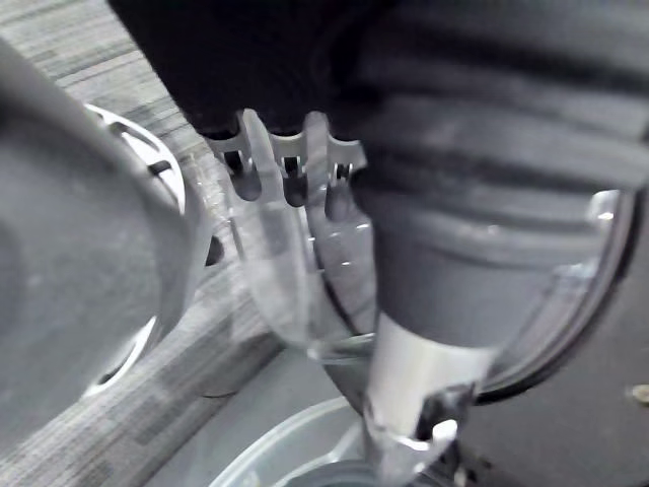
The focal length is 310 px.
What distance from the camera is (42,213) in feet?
0.475

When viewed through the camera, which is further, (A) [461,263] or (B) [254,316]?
(B) [254,316]

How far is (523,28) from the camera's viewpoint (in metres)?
0.034

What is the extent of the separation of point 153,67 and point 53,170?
135mm

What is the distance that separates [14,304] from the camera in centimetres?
13.4

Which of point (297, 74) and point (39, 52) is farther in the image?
point (39, 52)

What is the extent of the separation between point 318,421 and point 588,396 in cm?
29.2

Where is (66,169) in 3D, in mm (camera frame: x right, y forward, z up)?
(-140, 162, 44)

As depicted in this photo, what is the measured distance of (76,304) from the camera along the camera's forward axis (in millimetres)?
167

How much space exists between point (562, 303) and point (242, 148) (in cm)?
15.0

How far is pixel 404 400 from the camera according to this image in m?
0.117

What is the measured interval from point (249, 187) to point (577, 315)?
0.162 metres

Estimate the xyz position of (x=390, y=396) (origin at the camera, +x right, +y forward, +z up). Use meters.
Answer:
(0.023, 0.119, -0.056)

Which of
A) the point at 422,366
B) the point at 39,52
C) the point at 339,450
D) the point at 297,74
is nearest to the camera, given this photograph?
the point at 297,74

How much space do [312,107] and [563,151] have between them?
0.167 feet

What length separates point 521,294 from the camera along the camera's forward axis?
0.081 meters

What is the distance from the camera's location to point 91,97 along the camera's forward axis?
51.1cm

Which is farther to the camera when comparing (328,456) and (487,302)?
(328,456)

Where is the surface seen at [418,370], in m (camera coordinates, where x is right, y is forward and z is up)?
(0.030, 0.106, -0.041)

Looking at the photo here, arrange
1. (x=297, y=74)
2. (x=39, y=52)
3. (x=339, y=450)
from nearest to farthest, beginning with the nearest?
(x=297, y=74) < (x=339, y=450) < (x=39, y=52)

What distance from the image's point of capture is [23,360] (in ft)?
0.483

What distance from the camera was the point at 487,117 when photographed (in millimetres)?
45

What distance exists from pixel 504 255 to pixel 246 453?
42.0 cm
